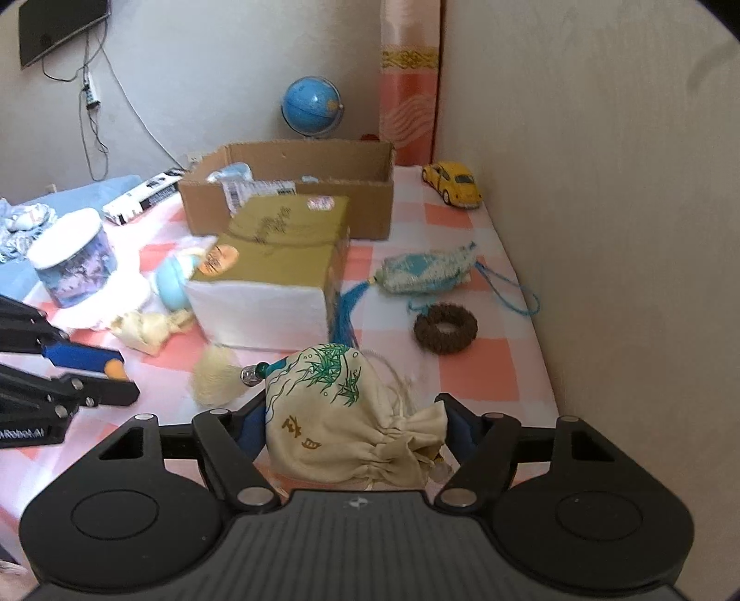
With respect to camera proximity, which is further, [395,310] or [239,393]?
[395,310]

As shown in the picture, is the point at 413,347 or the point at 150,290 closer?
the point at 413,347

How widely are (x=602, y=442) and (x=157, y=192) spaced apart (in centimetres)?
56.9

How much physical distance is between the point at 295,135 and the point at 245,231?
1.18 meters

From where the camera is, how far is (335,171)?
41.6cm

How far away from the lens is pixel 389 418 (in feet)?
0.39

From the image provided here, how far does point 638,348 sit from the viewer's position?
0.447 ft

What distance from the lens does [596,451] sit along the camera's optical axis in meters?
0.07

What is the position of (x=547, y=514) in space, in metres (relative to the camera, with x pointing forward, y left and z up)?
(0.047, -0.034, -0.035)

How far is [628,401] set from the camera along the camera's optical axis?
0.14m

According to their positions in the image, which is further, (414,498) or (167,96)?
(167,96)

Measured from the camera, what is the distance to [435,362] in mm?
232

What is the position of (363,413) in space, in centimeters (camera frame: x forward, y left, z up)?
(12.2, -0.2, -3.5)

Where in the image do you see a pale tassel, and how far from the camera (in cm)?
[215,376], 21.1 cm

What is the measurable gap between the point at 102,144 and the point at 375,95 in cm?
131.6

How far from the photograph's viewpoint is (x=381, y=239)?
0.34 m

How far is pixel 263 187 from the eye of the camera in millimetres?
308

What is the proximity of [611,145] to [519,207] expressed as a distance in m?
0.16

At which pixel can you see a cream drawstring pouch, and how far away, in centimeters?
(332, 412), 11.8 centimeters
